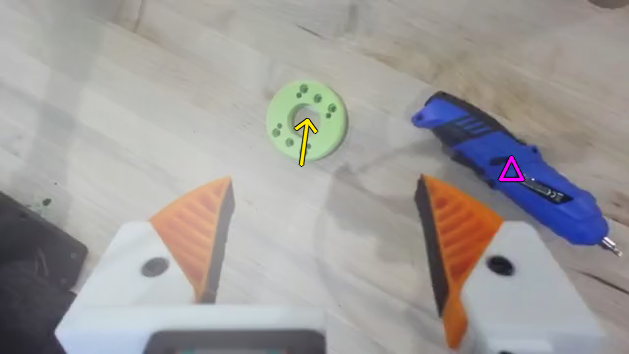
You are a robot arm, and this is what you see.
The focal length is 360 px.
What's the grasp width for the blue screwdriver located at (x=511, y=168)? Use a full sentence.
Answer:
For the blue screwdriver located at (x=511, y=168), the width is 49 mm.
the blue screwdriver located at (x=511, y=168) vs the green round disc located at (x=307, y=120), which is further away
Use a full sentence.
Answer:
Between the blue screwdriver located at (x=511, y=168) and the green round disc located at (x=307, y=120), the object deeper in the scene is the green round disc.
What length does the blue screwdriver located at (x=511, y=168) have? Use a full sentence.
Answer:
The maximum extent of the blue screwdriver located at (x=511, y=168) is roughly 200 mm.
